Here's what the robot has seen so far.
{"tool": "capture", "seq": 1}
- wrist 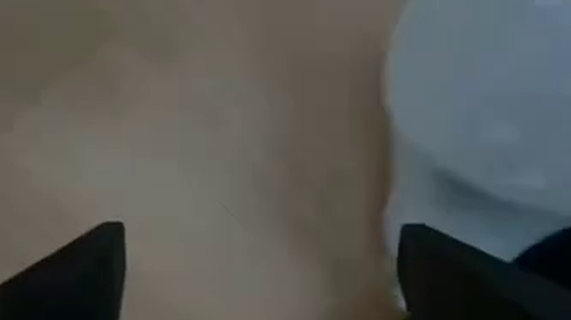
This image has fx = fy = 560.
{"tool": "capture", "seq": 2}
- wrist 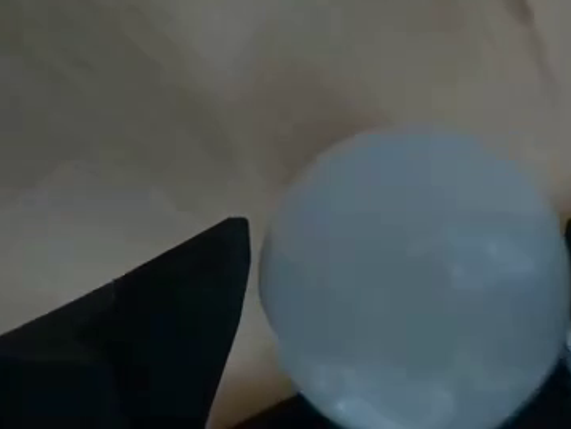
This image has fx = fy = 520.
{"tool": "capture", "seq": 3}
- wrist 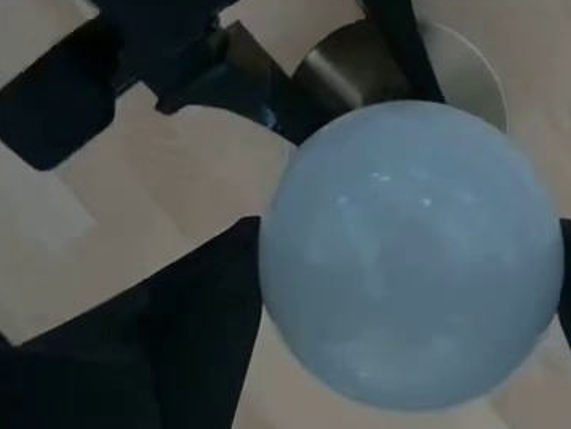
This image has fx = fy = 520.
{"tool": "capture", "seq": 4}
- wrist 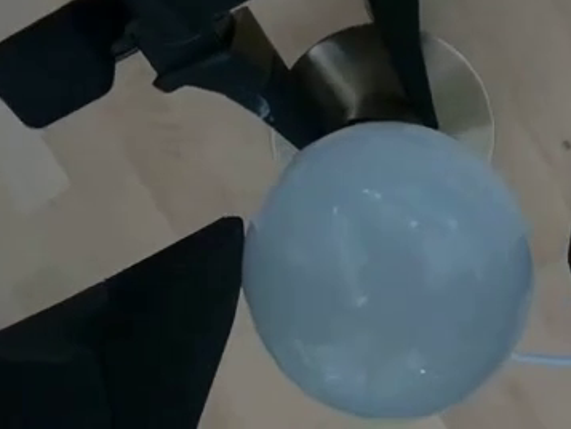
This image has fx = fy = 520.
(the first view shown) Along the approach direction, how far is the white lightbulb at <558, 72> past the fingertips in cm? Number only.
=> 3.2
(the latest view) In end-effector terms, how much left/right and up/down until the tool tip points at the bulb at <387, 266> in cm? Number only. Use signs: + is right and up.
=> (-0.5, -0.1)
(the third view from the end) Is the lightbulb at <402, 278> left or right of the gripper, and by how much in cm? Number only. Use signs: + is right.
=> -0.3
